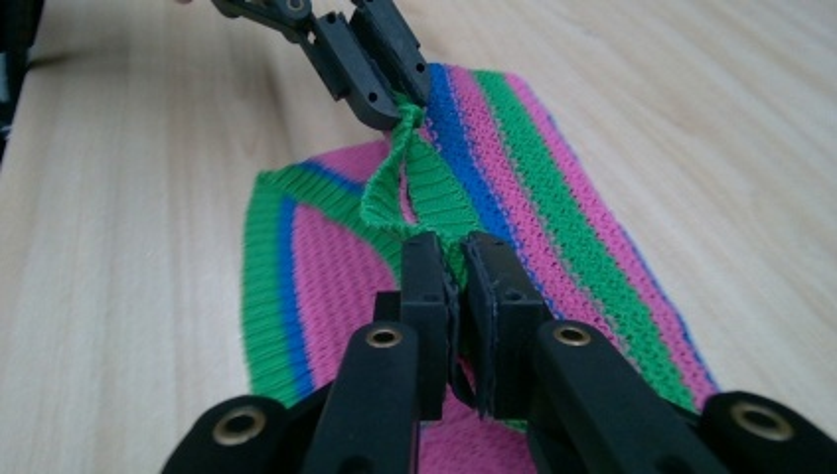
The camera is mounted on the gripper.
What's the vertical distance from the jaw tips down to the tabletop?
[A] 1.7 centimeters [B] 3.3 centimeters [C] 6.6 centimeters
C
